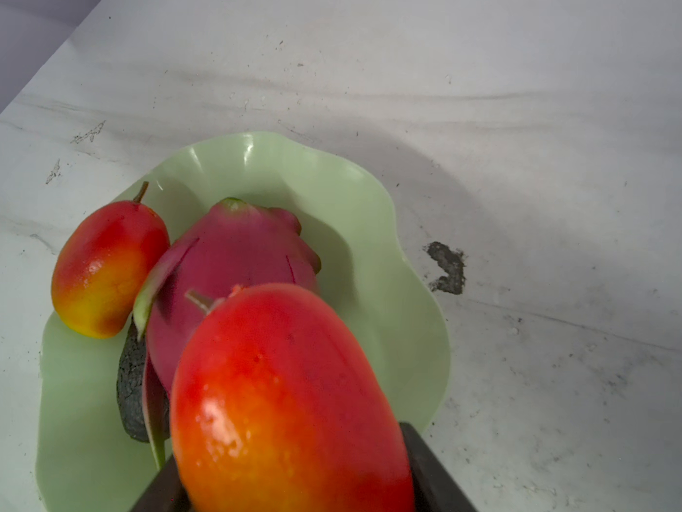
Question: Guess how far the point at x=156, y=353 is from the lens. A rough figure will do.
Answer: roughly 14 centimetres

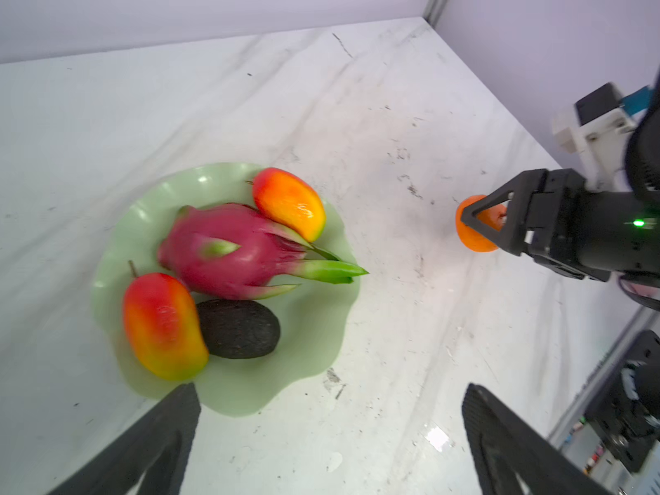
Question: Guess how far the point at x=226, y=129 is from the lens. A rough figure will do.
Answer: roughly 40 centimetres

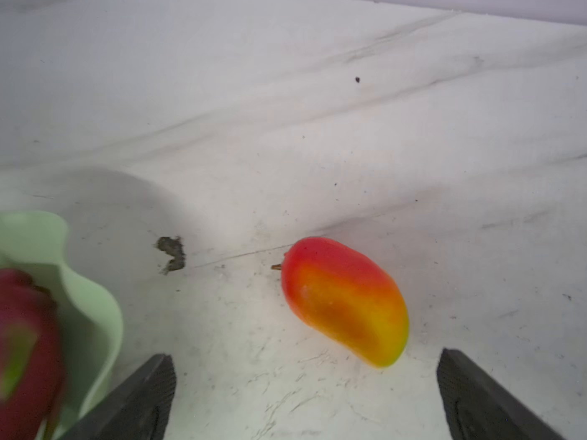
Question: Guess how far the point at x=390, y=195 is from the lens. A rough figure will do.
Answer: roughly 21 centimetres

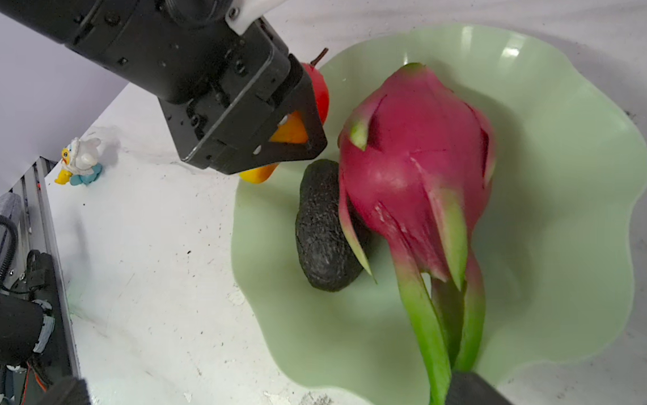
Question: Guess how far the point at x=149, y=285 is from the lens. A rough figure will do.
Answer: roughly 36 centimetres

